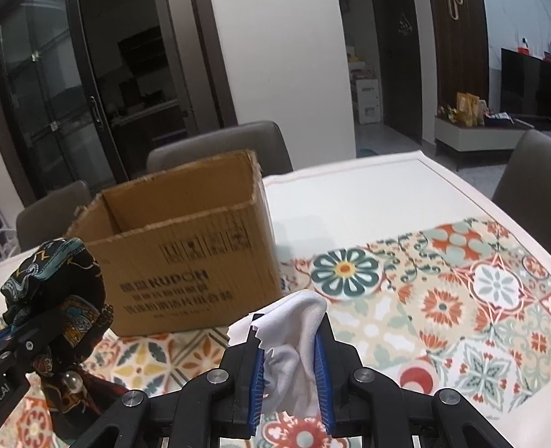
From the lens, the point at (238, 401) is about 7 centimeters away.
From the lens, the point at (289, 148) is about 146 centimeters away.
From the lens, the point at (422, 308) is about 28 centimeters away.
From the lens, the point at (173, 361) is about 28 centimeters away.
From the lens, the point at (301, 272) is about 37 centimeters away.
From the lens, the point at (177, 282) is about 27 centimeters away.
